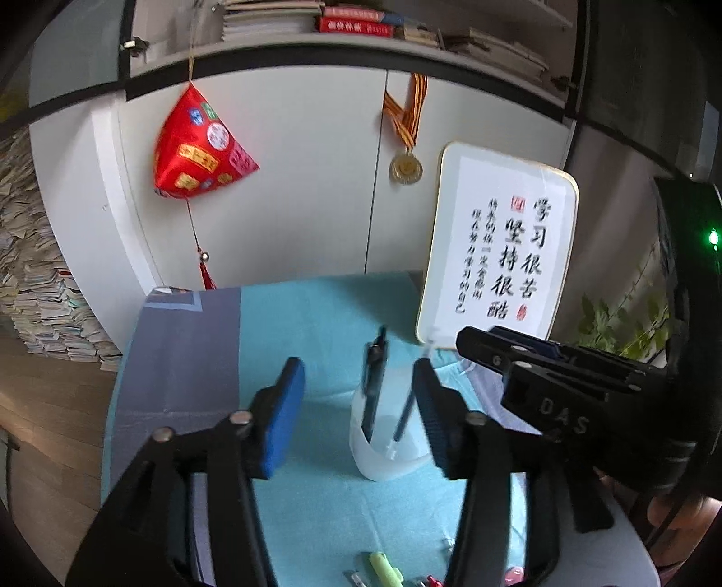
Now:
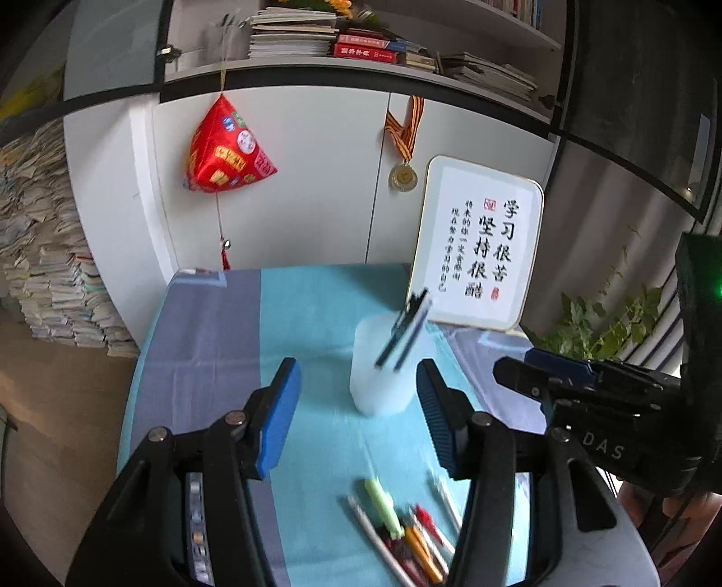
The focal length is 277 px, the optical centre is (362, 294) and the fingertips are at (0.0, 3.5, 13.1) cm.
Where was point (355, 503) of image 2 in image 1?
[360, 581]
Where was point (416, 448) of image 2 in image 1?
[430, 512]
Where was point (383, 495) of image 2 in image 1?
[391, 571]
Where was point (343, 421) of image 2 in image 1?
[343, 486]
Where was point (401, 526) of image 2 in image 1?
out of view
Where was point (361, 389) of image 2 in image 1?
[363, 444]
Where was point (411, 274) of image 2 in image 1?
[423, 292]
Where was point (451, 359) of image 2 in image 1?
[468, 392]
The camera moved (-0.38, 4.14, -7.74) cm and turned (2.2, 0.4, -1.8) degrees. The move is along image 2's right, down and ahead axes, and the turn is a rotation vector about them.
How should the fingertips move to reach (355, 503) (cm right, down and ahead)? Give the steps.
Match in image 1: (360, 581)
Lens distortion: too large to triangulate
Depth ~ 20.0 cm
Right of the camera ~ -0.6 cm
Down from the camera ~ 19.0 cm
From the fingertips = (right, down, depth) - fingertips = (-0.6, 19.0, 20.0) - (0.0, 3.5, 13.1) = (-0.6, 15.5, 6.9) cm
Between the fingers? no
